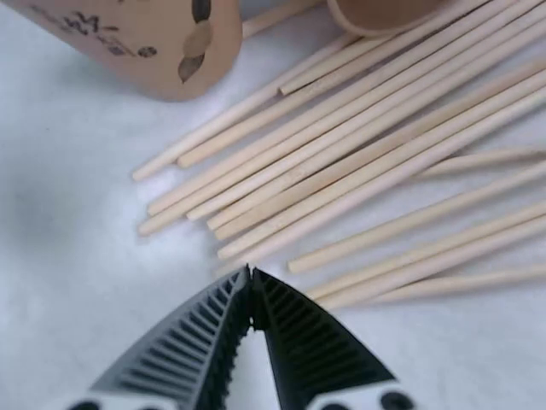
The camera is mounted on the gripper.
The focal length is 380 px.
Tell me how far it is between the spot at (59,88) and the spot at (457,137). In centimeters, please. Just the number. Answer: 15.9
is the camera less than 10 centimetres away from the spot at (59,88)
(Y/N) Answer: N
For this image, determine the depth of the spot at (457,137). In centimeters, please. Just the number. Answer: 13.8
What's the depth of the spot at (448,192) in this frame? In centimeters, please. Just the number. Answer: 13.9
